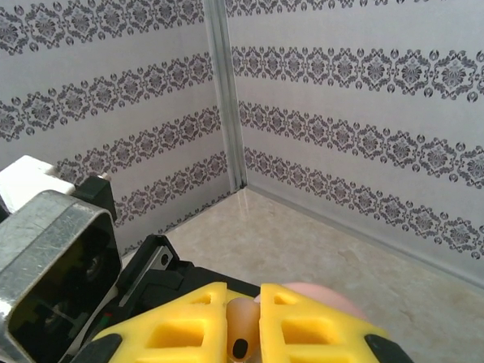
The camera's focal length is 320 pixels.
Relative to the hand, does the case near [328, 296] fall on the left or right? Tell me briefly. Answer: I'd say right.
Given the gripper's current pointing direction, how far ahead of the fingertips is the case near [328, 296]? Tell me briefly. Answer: That'd be 0.017 m.
